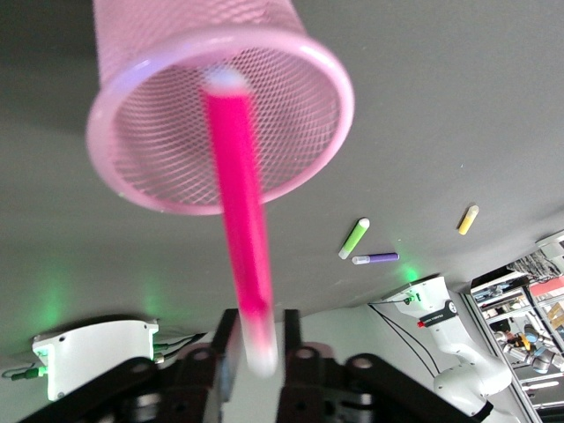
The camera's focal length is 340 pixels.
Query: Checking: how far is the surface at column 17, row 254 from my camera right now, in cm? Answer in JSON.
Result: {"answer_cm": 31.0}
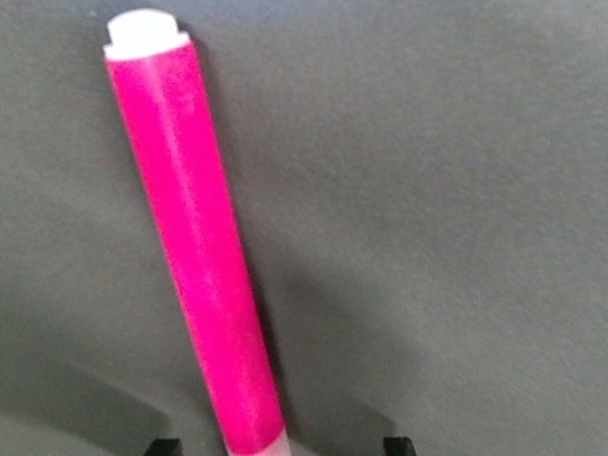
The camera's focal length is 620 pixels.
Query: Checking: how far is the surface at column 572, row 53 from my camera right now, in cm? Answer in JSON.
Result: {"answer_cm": 11.2}
